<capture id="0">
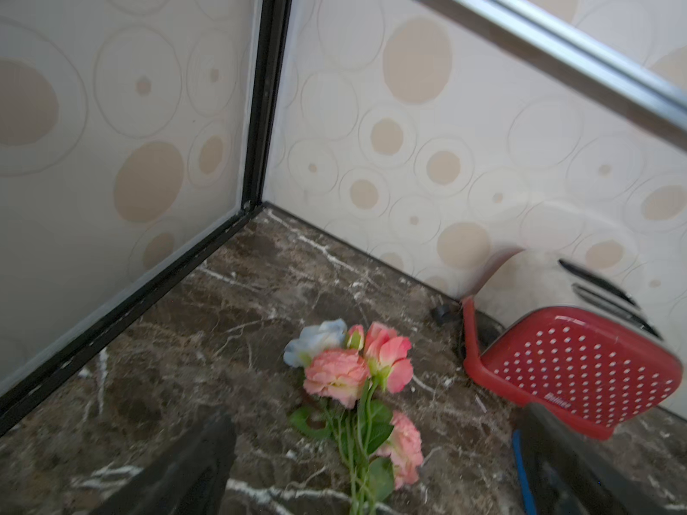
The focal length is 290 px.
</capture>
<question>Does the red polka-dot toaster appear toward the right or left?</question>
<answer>Right</answer>
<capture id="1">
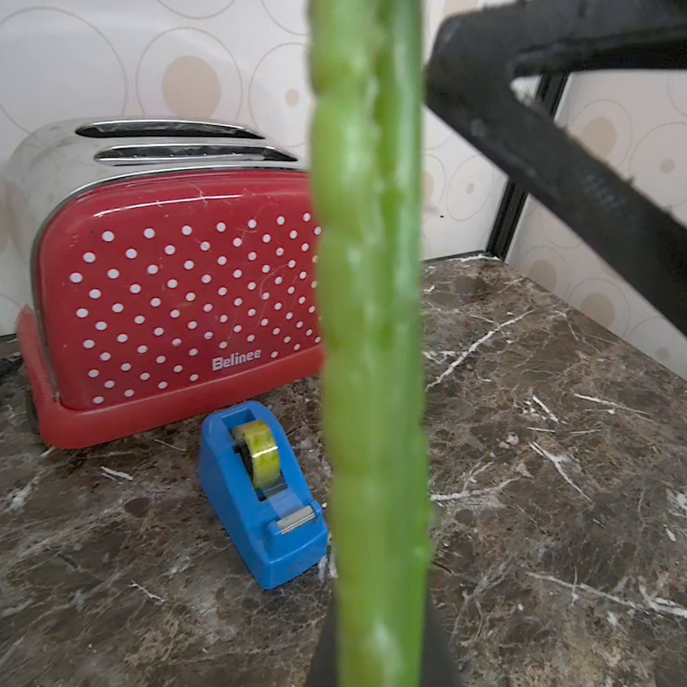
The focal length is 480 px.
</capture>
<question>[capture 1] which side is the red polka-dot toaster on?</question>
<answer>Left</answer>
